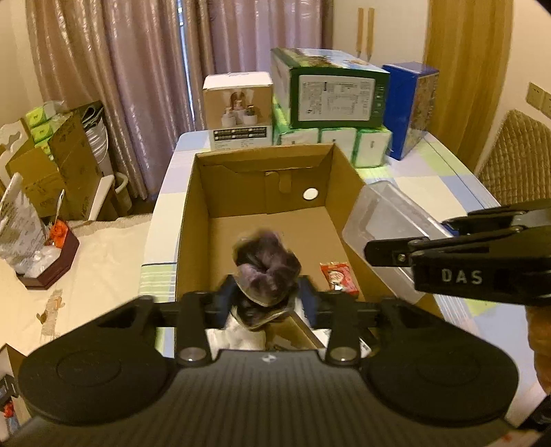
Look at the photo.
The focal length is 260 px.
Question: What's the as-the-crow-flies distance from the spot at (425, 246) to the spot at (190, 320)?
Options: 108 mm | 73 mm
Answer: 108 mm

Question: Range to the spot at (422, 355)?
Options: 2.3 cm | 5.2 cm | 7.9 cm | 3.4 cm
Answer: 5.2 cm

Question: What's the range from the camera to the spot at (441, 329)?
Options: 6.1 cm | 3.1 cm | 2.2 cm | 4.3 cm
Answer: 6.1 cm

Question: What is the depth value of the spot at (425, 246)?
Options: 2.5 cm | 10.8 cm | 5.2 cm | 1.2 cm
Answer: 10.8 cm

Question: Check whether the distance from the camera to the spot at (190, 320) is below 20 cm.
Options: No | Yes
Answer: Yes

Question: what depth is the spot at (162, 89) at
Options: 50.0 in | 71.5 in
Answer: 50.0 in

